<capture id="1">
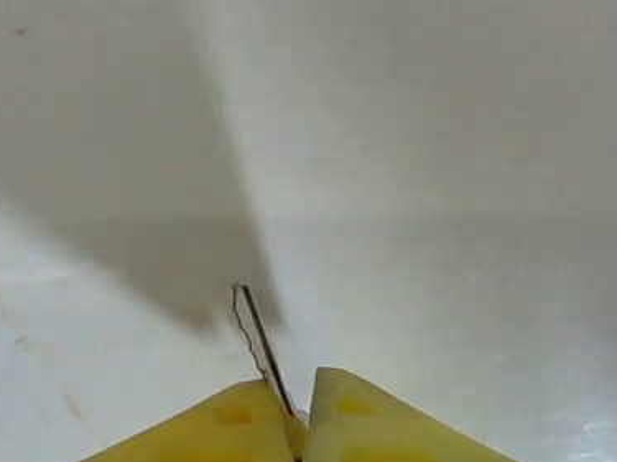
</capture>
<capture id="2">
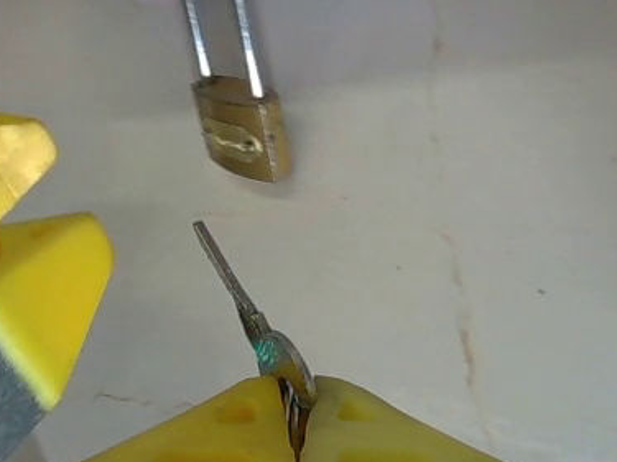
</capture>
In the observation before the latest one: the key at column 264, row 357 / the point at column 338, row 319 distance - 1.3 cm
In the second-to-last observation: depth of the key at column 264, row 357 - 10.1 cm
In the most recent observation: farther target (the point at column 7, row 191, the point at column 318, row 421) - The point at column 7, row 191
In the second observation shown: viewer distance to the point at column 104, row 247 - 14.9 cm
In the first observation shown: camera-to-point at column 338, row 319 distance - 9.9 cm
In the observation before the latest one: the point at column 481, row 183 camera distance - 9.2 cm
